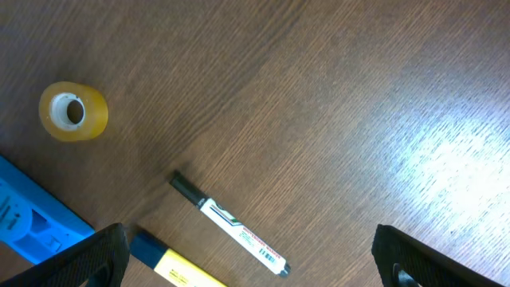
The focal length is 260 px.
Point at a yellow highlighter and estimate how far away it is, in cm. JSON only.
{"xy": [163, 260], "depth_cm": 24.2}
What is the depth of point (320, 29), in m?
0.229
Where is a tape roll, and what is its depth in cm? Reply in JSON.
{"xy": [66, 95], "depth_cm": 23.6}
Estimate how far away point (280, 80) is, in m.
0.236
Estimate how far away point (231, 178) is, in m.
0.247
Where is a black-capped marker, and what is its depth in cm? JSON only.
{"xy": [264, 253], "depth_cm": 23.5}
